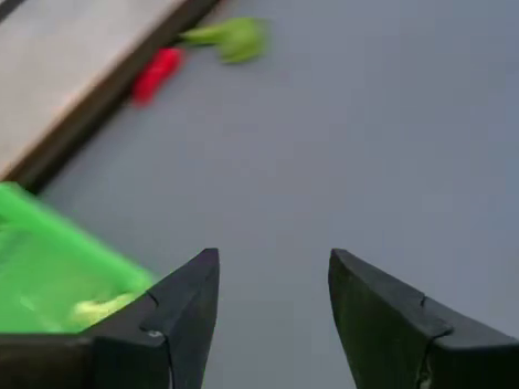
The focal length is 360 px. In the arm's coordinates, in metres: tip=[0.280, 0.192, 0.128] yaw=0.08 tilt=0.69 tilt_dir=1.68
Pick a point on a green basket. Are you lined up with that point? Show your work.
Green basket: at (1, 277)
Where the gripper would land if it went straight down: (266, 299)
Gap right in the picture: about -0.173 m
Gap up in the picture: about 0.013 m
Picture right, in the arm's axes = (cos(yaw), sin(yaw)) = (cos(0.08), sin(0.08)) = (0.997, 0.080)
Picture up, in the arm's axes = (-sin(yaw), cos(yaw)) = (-0.080, 0.997)
Move = gap right * picture right + gap up * picture up = -0.173 * (0.997, 0.080) + 0.013 * (-0.080, 0.997) = (-0.174, -0.001) m
Goal = tip + move = (0.280, 0.192) + (-0.174, -0.001) = (0.106, 0.191) m
Distance to move = sqrt((-0.174)^2 + (-0.001)^2) = 0.174 m
Lined up (within 0.02 m)? 0.174 >= 0.02, so no
